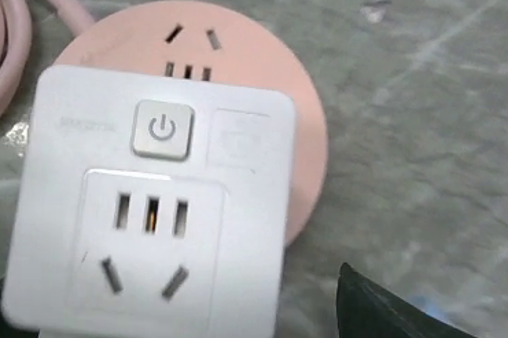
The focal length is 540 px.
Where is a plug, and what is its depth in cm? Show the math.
Position in the image: (150, 217)
Endpoints: (19, 193), (285, 226)
Size in pixels = √((285 − 19)² + (226 − 193)²) = 268 px
Physical size ≈ 5.7 cm
Depth = focal length × physical size / size in pixels = 540 × 5.7 / 268 = 11.5 cm
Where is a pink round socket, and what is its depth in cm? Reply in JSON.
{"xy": [172, 39], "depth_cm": 18.5}
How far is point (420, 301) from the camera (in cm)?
20.2
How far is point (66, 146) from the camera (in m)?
0.116
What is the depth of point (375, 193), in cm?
20.9
